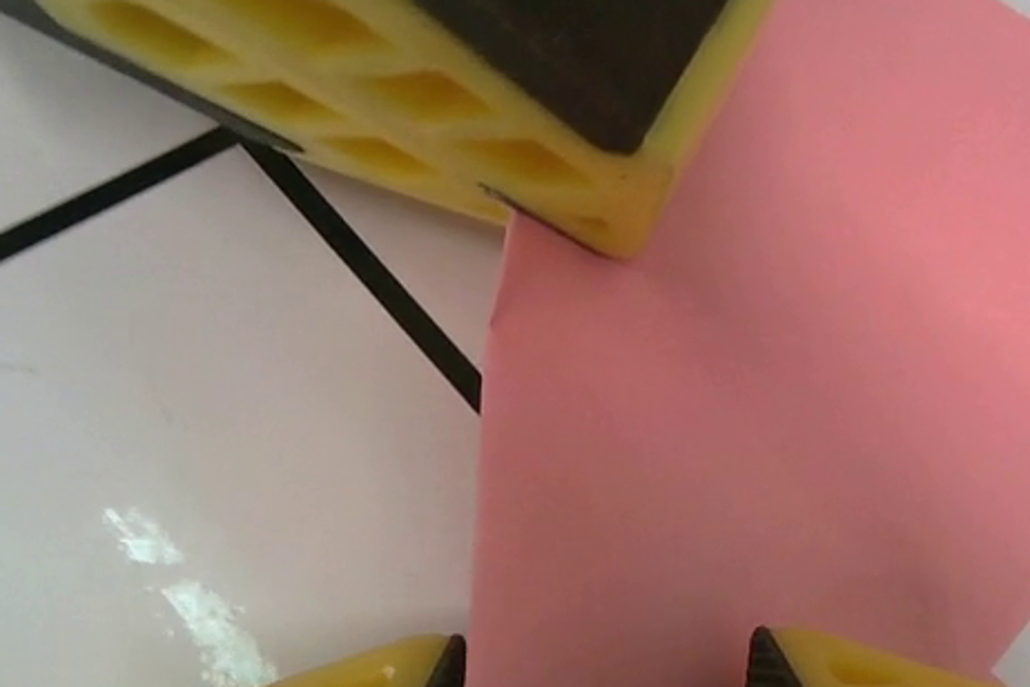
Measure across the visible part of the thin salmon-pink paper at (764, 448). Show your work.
Physical size ~ 8.7 cm
Edges: (508, 246), (1008, 641)
Size in the image = sqrt((1008 - 508)**2 + (641 - 246)**2) = 637 px
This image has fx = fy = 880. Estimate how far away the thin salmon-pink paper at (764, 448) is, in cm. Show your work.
Distance = focal length * physical size / size in the image = 880 * 8.7 / 637 = 12.0 cm
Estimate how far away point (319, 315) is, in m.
0.11
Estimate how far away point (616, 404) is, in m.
0.12
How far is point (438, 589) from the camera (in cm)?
10.3
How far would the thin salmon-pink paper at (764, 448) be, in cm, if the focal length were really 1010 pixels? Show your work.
Distance = focal length * physical size / size in the image = 1010 * 8.7 / 637 = 13.8 cm
